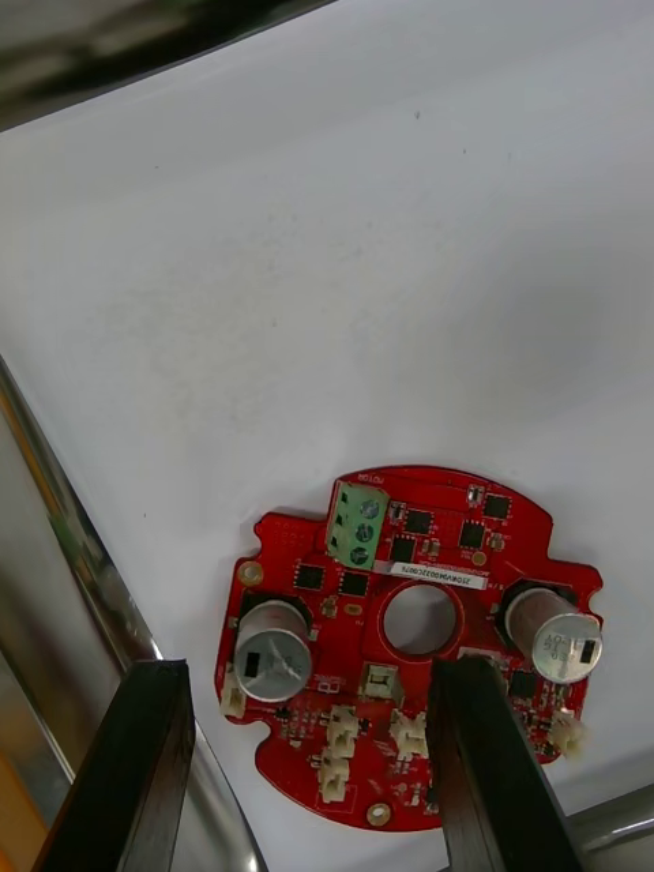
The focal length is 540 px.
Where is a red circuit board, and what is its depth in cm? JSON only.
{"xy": [408, 660], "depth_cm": 12.8}
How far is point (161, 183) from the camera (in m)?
0.11
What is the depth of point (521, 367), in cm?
12.3
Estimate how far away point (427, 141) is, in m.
0.11
